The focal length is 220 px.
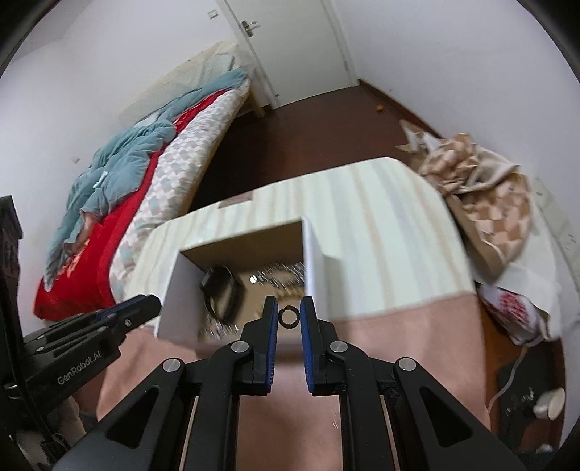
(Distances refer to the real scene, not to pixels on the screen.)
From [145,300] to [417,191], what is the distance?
33.4 centimetres

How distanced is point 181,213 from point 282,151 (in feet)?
3.093

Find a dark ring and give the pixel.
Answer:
(289,317)

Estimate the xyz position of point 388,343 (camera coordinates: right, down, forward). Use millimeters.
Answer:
(95, 93, 183)

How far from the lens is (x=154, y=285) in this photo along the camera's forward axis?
13.81 inches

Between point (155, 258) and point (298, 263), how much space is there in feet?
1.022

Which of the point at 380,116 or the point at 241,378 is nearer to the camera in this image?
the point at 241,378

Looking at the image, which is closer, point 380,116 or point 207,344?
point 207,344

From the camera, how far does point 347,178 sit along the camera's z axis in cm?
32.7

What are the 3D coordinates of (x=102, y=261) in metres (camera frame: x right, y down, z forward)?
(-0.448, 0.038, 0.397)

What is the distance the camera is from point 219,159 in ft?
5.348

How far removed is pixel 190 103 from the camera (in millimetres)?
1379

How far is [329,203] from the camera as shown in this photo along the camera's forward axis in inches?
12.30

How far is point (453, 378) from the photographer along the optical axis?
0.445 feet

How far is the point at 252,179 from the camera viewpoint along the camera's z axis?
126.4cm

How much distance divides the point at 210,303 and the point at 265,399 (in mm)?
144

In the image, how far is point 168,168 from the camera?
2.102ft

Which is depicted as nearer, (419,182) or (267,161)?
(419,182)
